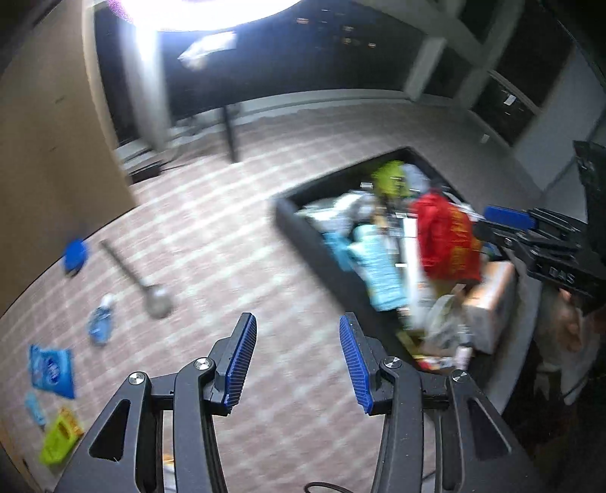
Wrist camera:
How far off is point (108,233) from point (275,140)?
1. 33.0 centimetres
2. 15.2 centimetres
Answer: 1.
If I'm looking through this camera, how far away is point (315,107)?
1. 48.9 centimetres
2. 22.6 centimetres
Answer: 1.
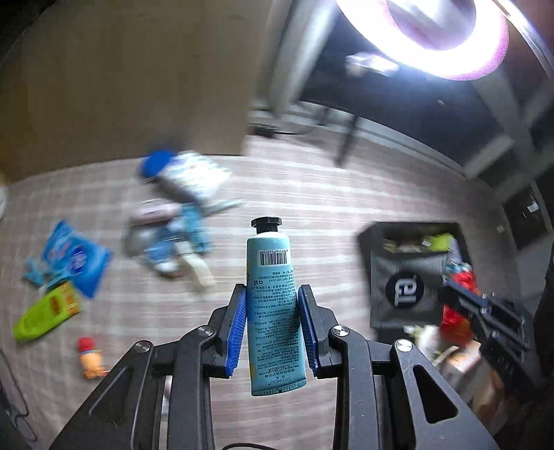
How far off is point (183,272) from point (267,73)?
1. 20.4 centimetres
2. 35.7 centimetres
3. 110.1 centimetres
4. 62.7 centimetres
Answer: 2.
If I'm looking through this camera, how far away is point (183,272)?
1. 22.3 centimetres
2. 39.7 centimetres
Answer: 1.
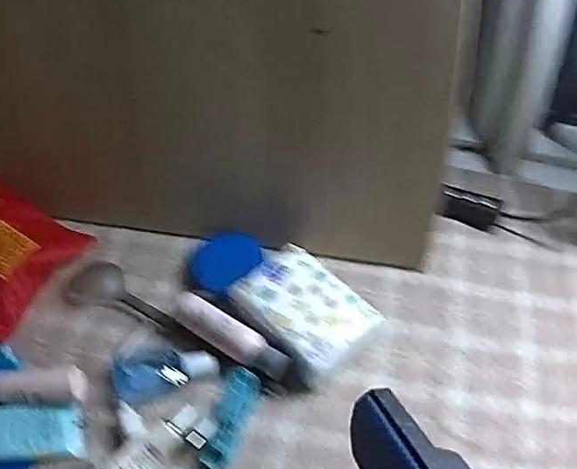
How far off is point (486,356) from point (178,372)?
1. 37.8 centimetres
2. 76.1 centimetres
3. 9.4 centimetres
4. 18.8 centimetres
Answer: 4.
If I'm looking through this camera, how far away is point (486,356)?
1. 75.1 centimetres
2. 31.8 centimetres
3. 48.9 centimetres
4. 115.4 centimetres
Answer: 2.
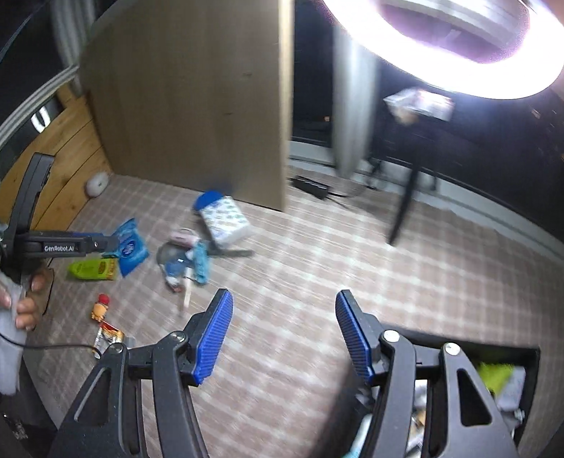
How far off is point (399,181) from point (326,198)?
1. 29.9 centimetres
2. 14.9 centimetres
Answer: 2.
If I'm looking through this camera, how far away is point (309,168)?
1. 81.4 centimetres
2. 41.0 centimetres
Answer: 2.
